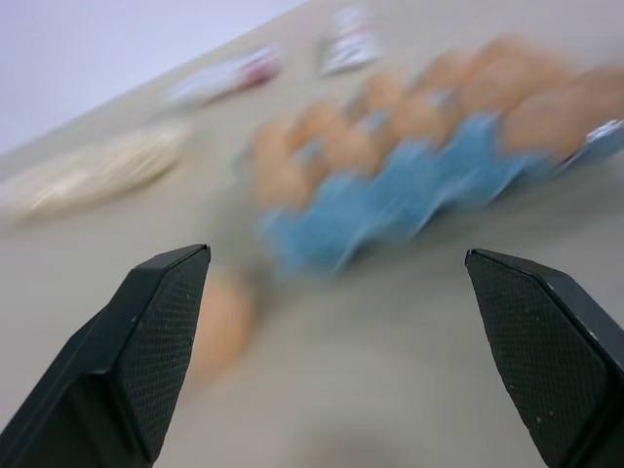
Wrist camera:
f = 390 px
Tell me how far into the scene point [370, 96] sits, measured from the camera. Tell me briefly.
253 mm or so.
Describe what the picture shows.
A blurry view past two black gripper fingers shows a pale tabletop with a blue carton of brown eggs, a single egg apart from it, a long pale item and two small packets.
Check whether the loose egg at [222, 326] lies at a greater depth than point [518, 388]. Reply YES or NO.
YES
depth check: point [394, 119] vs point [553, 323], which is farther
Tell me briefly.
Farther: point [394, 119]
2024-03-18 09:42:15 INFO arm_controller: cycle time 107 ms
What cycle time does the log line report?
107 ms
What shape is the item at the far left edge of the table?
long and rounded
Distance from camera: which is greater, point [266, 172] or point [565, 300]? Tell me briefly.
That's point [266, 172].
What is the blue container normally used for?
holding and protecting eggs
